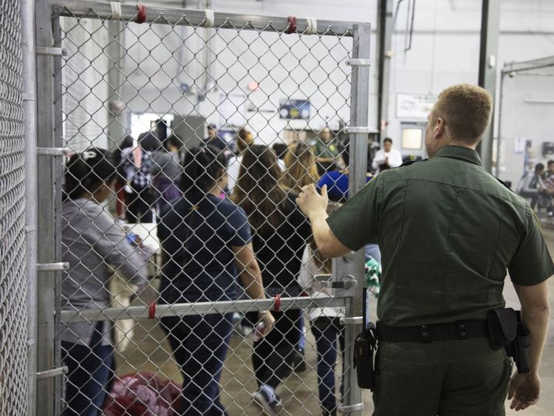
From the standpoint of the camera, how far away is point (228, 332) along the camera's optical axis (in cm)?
282

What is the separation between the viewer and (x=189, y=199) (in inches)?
110

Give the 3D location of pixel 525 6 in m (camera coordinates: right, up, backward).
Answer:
(5.91, 4.79, -14.03)

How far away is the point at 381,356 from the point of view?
2057 mm

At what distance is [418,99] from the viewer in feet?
46.8

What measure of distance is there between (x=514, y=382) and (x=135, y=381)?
182 centimetres

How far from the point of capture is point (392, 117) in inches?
562

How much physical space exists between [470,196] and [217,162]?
1213 millimetres

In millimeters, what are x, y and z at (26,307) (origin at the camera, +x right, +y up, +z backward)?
(-811, -322, -1909)

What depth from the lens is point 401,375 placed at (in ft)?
6.48

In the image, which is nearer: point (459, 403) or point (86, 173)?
point (459, 403)

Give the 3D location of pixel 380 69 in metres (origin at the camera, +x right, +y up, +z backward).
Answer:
(2.47, 3.31, -14.14)

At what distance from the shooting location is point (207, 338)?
2.77 metres

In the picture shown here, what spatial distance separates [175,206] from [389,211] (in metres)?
1.19

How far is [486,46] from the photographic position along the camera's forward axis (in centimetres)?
834

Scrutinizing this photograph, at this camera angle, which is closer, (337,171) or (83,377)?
(83,377)

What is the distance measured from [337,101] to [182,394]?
442 inches

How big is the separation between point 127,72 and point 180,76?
208 cm

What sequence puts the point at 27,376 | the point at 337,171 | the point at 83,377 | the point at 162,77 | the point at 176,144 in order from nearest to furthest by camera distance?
1. the point at 27,376
2. the point at 83,377
3. the point at 337,171
4. the point at 176,144
5. the point at 162,77

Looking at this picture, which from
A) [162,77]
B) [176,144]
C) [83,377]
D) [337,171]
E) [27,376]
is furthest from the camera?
[162,77]

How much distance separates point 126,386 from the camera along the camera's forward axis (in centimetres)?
290

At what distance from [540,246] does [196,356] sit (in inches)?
62.6
